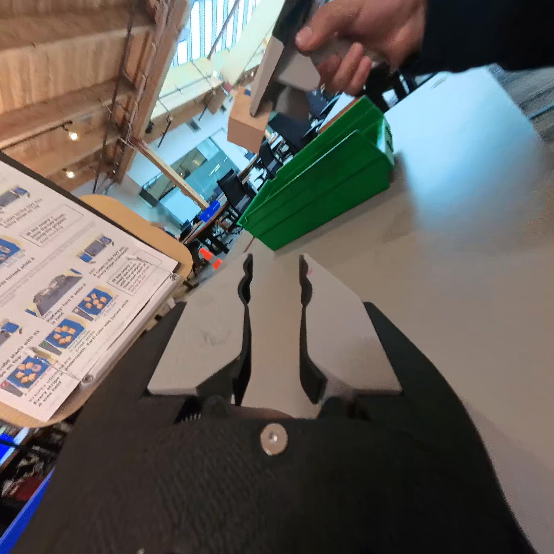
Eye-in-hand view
1. What depth would a depth sensor at the camera report for the spot at x=548, y=112? No need to be exact. Say it as you would aloud.
One hundred twenty-seven centimetres
2. Tell me which of the spot at x=35, y=288 and the spot at x=303, y=324 sits nearer to the lens.
The spot at x=303, y=324
3. What depth does the camera see the spot at x=310, y=200 at? No need to be exact. Say it as you would aloud.
Forty centimetres
4. I want to know how far the spot at x=33, y=310 is from the camera. No need to be exact. Say it as you would aloud.
Thirty-four centimetres
5. Is the spot at x=170, y=26 set back farther from the camera than the spot at x=246, y=111? (Y/N)
Y
6. What distance separates the spot at x=303, y=324 from the spot at x=310, y=200? No need to be exact. Say it as you would aloud.
Thirty-five centimetres
7. Judging from the image, how far is the spot at x=35, y=288 from the spot at x=548, y=112? No need to be exact. Say it as you would aloud.
Two hundred twenty-five centimetres
8. From the spot at x=33, y=310, how far is the spot at x=170, y=26? No need to be exact. Say it as you would aloud.
Five hundred twenty-eight centimetres
